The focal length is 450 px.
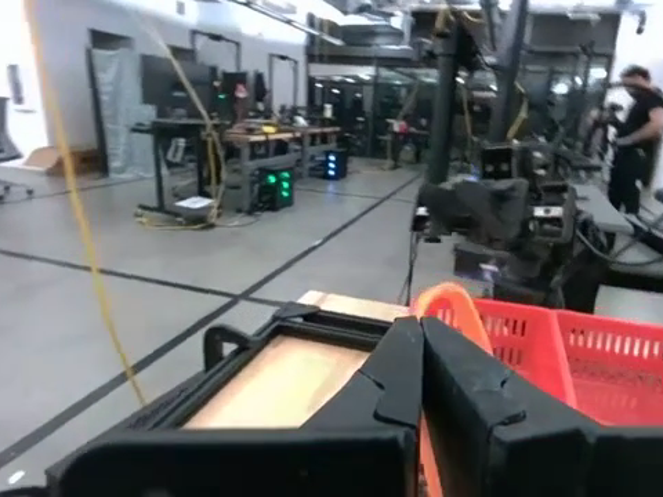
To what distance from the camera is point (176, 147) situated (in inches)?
184.78

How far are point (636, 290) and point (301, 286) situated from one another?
7.580 ft

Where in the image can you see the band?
(448, 300)

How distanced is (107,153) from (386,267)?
4115 mm

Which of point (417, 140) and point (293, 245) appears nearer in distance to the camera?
point (293, 245)

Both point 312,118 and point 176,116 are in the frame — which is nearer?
point 176,116

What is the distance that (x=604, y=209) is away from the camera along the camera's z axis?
1.03m

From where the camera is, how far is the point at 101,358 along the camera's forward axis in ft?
7.15

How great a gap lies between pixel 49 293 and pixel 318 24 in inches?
179.09

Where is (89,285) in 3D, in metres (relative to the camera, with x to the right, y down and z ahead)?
(-1.514, 0.231, 2.967)

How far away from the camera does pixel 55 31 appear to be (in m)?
5.44

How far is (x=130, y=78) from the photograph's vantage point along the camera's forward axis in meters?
5.39

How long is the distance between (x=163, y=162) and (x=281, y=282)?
2.27m

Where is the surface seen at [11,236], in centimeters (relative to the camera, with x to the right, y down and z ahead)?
(-253.7, -9.3, 382.5)

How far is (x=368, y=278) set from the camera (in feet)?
10.44

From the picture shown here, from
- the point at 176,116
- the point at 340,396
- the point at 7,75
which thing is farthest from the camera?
the point at 7,75

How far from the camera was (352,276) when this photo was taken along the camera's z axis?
3.21 m

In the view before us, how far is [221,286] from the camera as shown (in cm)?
300.6
